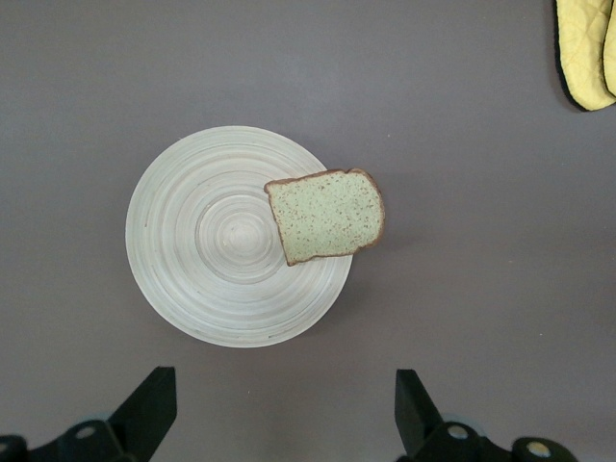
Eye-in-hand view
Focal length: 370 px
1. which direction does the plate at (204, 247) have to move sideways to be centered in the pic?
right
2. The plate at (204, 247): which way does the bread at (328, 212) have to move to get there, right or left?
left
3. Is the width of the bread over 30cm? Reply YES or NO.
NO
